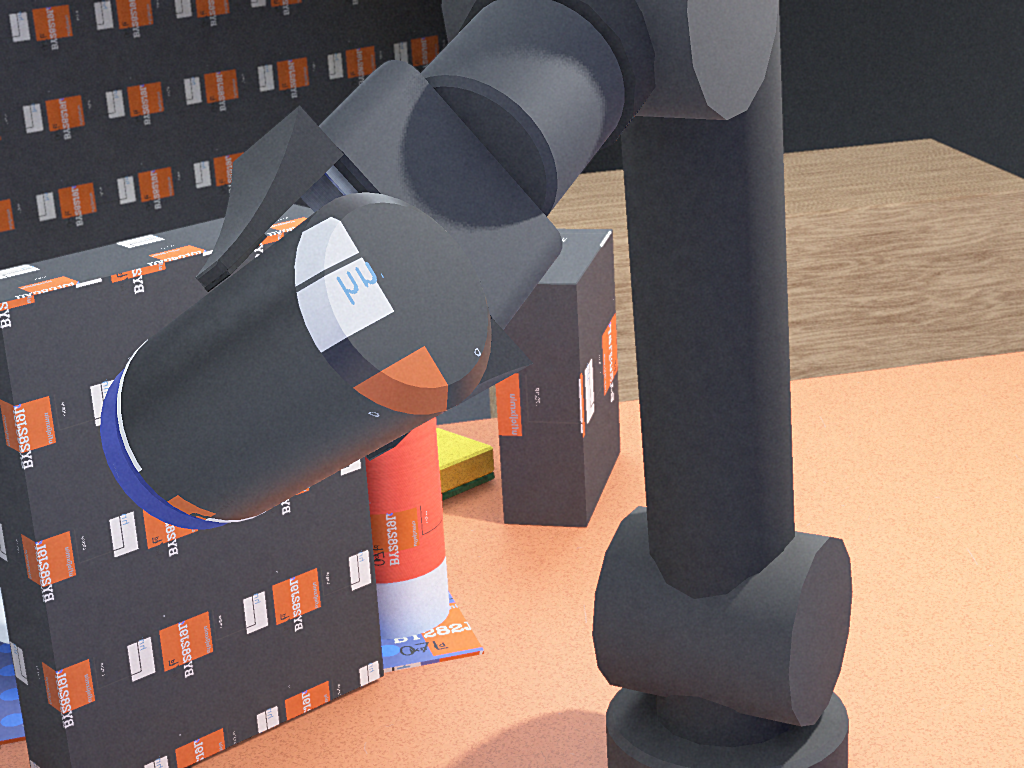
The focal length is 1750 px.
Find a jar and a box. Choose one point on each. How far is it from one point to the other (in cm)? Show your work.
Jar: pixel (298, 365), depth ≈ 49.8 cm
Box: pixel (563, 389), depth ≈ 125.1 cm
Difference across the image ≈ 9.8 cm
Depth difference = 125.1 − 49.8 = 75.3 cm
Straight-line distance = √(difference across the image² + depth difference²) = √(9.8² + 75.3²) = 75.9 cm
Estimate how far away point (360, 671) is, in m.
1.070
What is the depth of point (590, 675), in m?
1.078
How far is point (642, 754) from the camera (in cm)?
92.6
